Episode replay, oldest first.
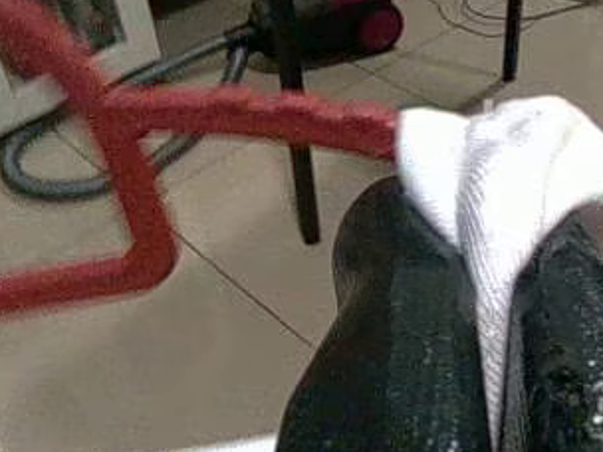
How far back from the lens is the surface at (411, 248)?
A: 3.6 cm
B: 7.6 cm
B
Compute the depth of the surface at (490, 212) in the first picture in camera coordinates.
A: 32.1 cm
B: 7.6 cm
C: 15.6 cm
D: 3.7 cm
B
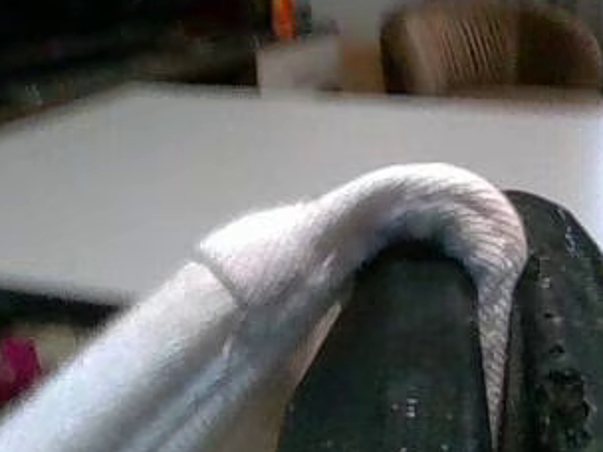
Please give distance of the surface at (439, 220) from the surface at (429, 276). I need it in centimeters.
0.6 cm
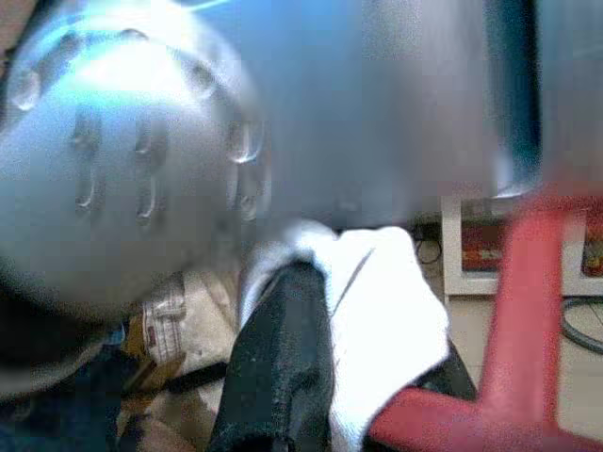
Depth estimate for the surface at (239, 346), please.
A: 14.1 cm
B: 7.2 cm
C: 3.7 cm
B
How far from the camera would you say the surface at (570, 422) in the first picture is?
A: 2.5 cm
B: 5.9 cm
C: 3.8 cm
B
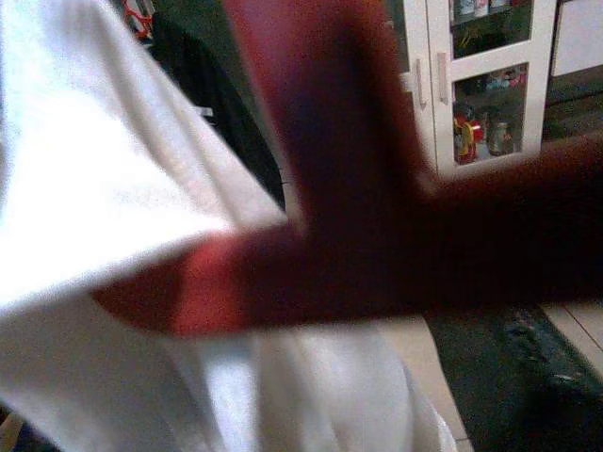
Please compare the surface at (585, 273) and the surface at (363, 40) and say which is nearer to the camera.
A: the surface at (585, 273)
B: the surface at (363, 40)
B
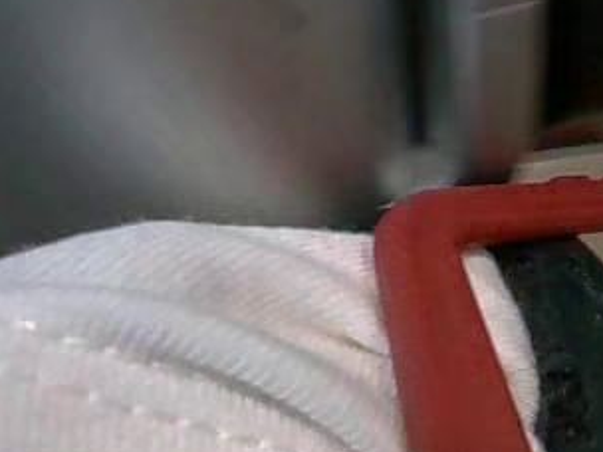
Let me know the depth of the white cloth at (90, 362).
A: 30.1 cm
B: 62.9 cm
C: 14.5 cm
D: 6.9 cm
D
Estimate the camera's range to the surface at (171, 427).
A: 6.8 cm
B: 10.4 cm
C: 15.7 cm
A
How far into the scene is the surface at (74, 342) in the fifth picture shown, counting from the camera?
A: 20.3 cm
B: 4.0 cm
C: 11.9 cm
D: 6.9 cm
D
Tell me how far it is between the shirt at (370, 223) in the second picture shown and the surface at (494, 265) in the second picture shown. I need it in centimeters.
1.3 cm
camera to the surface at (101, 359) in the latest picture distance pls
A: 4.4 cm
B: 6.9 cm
B
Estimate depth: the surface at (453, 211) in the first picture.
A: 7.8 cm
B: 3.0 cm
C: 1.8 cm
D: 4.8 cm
A
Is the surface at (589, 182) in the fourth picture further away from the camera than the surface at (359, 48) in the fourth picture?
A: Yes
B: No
A
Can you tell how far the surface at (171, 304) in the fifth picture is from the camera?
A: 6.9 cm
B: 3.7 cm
A
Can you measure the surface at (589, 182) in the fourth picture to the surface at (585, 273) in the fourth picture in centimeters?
2.3 cm
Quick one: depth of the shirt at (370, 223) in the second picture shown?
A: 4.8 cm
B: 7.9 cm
B
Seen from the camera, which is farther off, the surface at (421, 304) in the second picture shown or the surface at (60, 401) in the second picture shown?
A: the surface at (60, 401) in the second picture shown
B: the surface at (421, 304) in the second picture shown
A
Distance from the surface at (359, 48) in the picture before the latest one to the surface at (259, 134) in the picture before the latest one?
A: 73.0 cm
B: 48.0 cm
A
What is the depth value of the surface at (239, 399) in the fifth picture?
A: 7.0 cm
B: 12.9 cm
A
